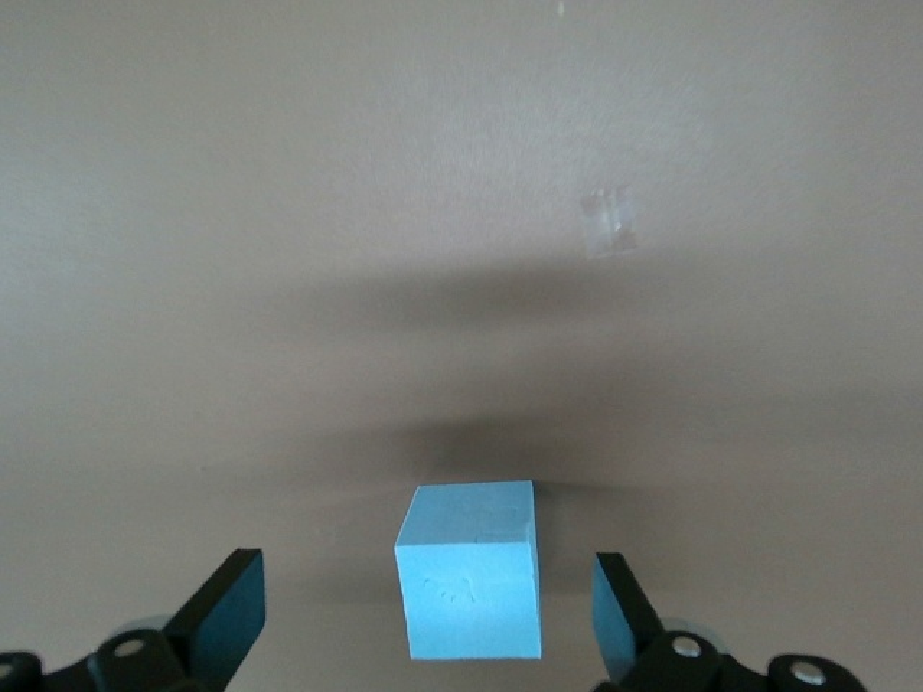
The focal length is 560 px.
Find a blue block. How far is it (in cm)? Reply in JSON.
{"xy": [466, 551], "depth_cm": 24.3}
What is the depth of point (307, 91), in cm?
26.1
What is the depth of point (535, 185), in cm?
26.2
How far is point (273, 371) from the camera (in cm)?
29.9
